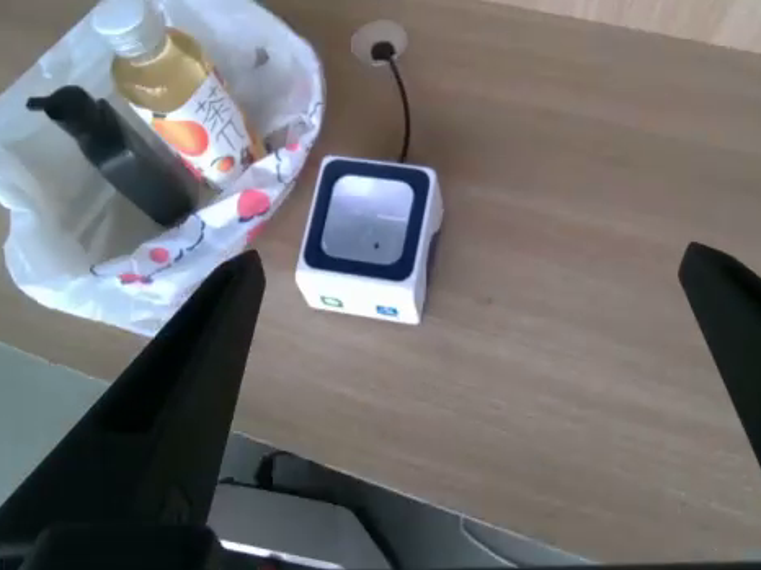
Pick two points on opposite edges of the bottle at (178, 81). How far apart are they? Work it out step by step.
Real size ≈ 6.4 cm
Endpoints: (140, 115), (206, 57)
Size in the image = sqrt((206 - 140)^2 + (115 - 57)^2) = 88 px
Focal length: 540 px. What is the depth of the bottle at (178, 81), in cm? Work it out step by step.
Distance = focal length * real size / size in the image = 540 * 6.4 / 88 = 39.3 cm
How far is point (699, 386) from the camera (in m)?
0.420
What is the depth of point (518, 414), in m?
0.419
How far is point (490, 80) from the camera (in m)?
0.535
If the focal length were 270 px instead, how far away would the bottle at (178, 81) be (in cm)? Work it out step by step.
Distance = focal length * real size / size in the image = 270 * 6.4 / 88 = 19.6 cm
